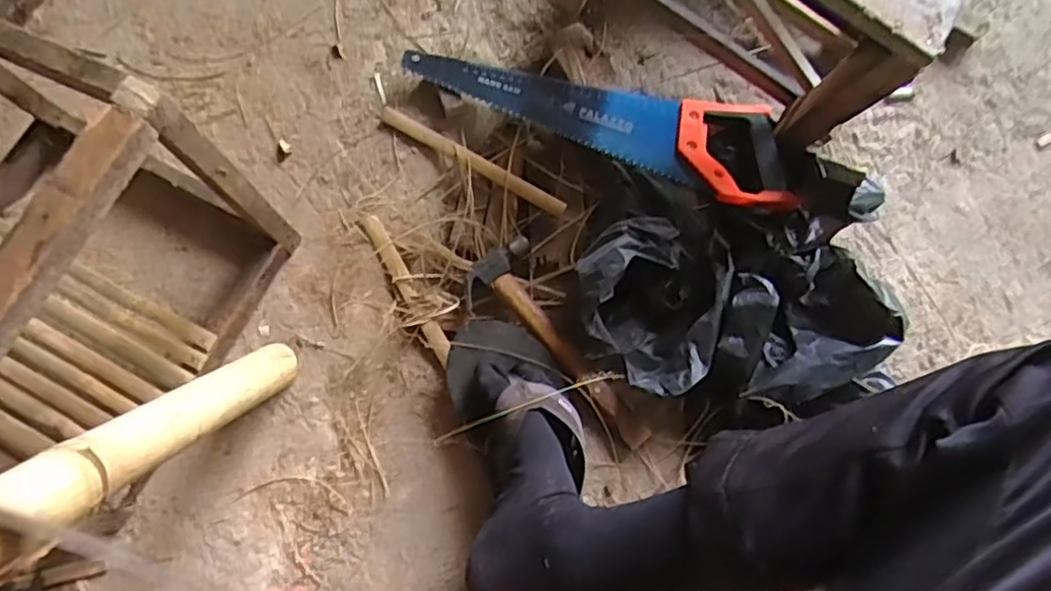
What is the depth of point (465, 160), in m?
0.72
